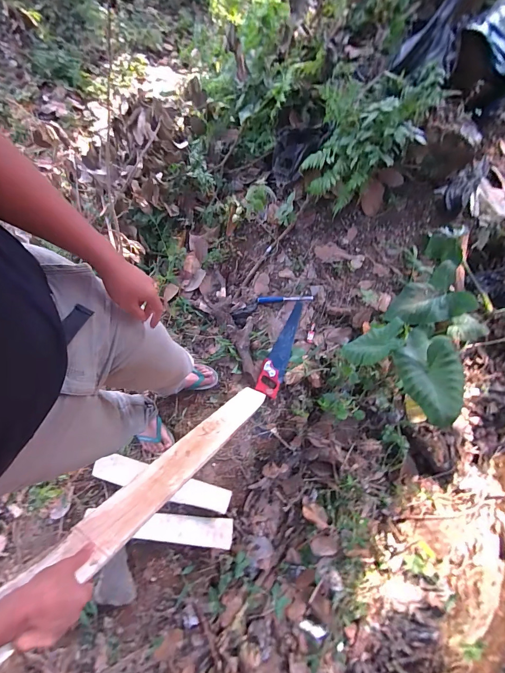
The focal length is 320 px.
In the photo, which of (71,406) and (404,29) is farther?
(404,29)

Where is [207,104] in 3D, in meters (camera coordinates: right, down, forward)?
(-0.208, -1.047, 1.491)

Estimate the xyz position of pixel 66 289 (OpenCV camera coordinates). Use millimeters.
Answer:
(-279, -69, 478)

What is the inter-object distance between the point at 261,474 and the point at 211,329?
2.020 feet

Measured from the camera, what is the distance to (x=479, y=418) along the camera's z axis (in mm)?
1436

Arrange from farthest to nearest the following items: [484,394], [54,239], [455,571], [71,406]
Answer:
[484,394] → [455,571] → [71,406] → [54,239]

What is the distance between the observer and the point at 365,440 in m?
1.282

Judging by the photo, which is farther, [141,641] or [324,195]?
[324,195]

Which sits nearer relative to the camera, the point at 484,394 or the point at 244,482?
the point at 244,482

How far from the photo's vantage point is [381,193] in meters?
1.355

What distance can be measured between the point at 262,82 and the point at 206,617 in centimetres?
210.3

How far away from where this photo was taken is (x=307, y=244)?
140.7 cm

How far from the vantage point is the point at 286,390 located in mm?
1291

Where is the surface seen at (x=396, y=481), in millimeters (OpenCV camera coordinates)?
(591, 601, 1332)

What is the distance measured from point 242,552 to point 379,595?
543 millimetres

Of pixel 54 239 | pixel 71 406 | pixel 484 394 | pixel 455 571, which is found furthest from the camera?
pixel 484 394

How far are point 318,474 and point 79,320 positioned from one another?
1.119 metres

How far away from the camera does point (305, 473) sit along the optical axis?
4.239ft

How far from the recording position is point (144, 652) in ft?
3.255

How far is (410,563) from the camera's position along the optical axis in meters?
1.214

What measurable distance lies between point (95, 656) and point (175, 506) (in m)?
0.457

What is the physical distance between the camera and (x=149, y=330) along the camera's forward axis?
63.8 centimetres

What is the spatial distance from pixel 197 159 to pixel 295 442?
1.312m
